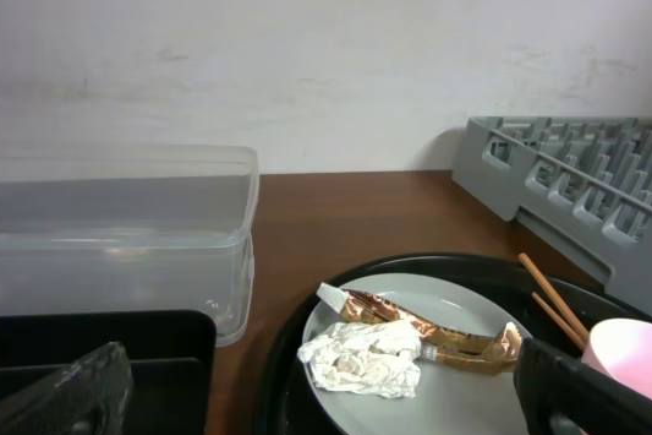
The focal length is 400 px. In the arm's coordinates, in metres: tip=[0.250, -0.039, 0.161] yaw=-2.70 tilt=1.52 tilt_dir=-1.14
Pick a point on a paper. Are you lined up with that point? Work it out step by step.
Paper: pixel (361, 359)
Going straight down, the gripper lands: below the picture
Offset right in the picture ≈ 0.036 m
Offset up in the picture ≈ 0.129 m
Picture right, in the arm's axes = (cos(yaw), sin(yaw)) = (cos(-2.70), sin(-2.70)) = (-0.904, -0.427)
Picture up, in the arm's axes = (-sin(yaw), cos(yaw)) = (0.427, -0.904)
Move = offset right × picture right + offset up × picture up = 0.036 × (-0.904, -0.427) + 0.129 × (0.427, -0.904) = (0.023, -0.132) m
New position = tip + move = (0.250, -0.039) + (0.023, -0.132) = (0.273, -0.171) m
Distance to move = √(0.023² + (-0.132)²) = 0.134 m
Lined up (within 0.02 m)? 0.134 ≥ 0.02, so no
